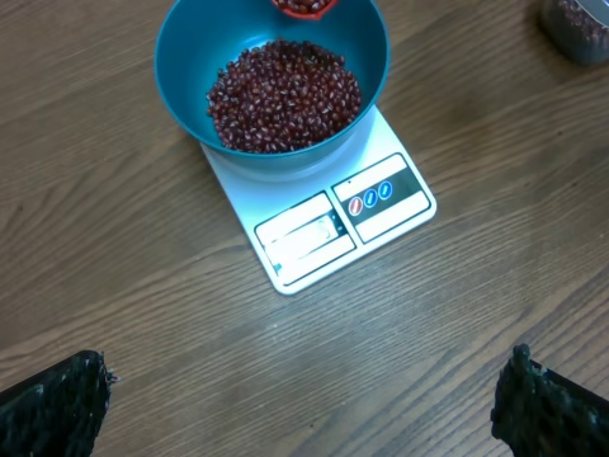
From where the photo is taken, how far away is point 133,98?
1.341ft

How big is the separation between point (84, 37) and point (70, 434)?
0.465 meters

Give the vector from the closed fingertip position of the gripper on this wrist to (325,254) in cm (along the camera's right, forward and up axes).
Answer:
(1.7, 24.3, 1.3)

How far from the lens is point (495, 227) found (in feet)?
1.163

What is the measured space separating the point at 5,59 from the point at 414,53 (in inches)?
16.64

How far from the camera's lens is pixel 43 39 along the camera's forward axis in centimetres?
43.5

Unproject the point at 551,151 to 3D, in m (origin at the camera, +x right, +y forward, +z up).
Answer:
(0.226, 0.372, 0.070)

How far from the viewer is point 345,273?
349 mm

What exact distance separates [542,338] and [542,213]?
0.349 feet

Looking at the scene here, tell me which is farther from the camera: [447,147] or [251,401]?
[447,147]

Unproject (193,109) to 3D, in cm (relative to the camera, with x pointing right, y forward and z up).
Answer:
(-8.8, 32.9, 9.5)

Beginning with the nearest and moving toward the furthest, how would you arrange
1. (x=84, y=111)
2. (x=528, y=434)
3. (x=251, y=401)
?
(x=528, y=434) → (x=251, y=401) → (x=84, y=111)

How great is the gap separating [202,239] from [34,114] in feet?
0.725

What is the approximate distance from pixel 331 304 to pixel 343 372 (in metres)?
0.055

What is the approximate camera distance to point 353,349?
1.088ft

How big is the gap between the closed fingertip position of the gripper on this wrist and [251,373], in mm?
252

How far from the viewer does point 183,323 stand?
13.53 inches

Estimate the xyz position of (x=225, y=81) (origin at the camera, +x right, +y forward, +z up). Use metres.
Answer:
(-0.068, 0.352, 0.125)

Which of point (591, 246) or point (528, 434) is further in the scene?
point (591, 246)

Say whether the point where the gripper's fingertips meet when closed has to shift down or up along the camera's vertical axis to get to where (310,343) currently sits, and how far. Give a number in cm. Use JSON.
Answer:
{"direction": "down", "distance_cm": 5.9}

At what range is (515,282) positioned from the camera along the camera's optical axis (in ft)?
1.117

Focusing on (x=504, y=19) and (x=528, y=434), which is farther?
(x=504, y=19)

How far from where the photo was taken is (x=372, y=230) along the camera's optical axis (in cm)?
34.3

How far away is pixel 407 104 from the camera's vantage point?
39.2 cm

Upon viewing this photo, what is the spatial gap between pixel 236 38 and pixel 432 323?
0.291m

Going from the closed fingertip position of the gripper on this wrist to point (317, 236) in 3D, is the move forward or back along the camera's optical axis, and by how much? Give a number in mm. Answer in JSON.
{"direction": "forward", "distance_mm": 245}

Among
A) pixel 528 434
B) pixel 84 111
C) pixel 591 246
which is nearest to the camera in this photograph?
pixel 528 434
